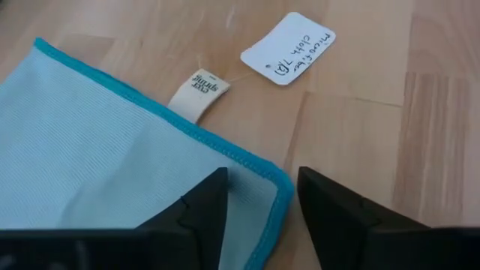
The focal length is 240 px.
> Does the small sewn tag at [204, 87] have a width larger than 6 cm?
no
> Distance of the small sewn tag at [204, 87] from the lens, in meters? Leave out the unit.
0.133
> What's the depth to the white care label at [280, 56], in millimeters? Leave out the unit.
132
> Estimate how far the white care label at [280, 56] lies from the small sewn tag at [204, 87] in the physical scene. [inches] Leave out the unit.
1.8
